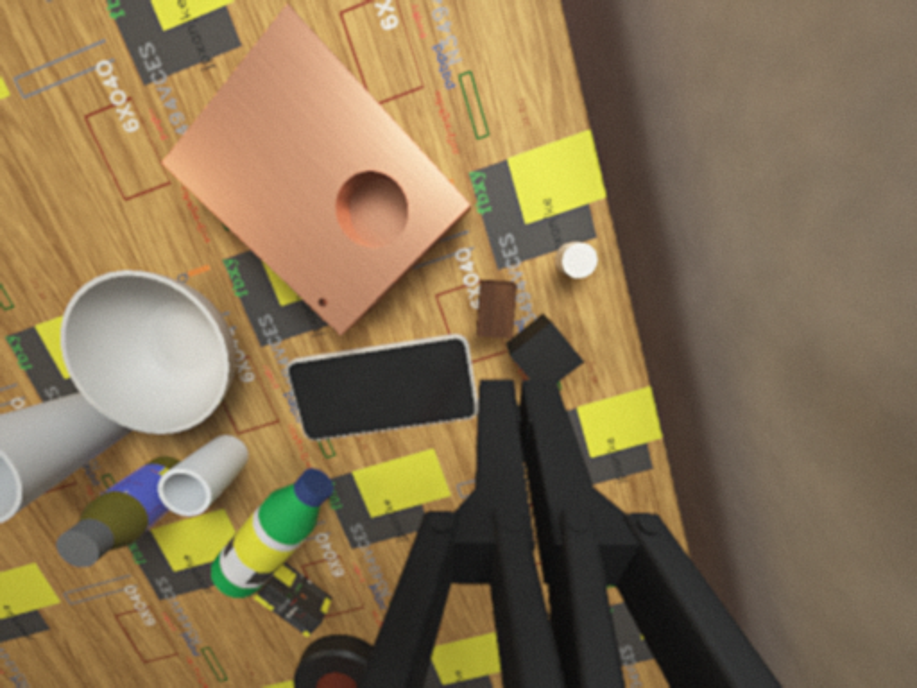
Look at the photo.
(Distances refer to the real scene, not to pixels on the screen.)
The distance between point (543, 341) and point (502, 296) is 4.4 centimeters.
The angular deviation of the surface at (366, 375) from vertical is 90°.
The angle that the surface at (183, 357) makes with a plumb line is 90°.
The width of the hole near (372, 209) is 4.8 centimeters.
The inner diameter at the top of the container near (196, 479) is 3.4 centimeters.
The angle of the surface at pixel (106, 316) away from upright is 29°.
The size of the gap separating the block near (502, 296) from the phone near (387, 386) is 1.3 centimeters.
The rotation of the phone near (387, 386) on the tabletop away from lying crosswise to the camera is 9°.
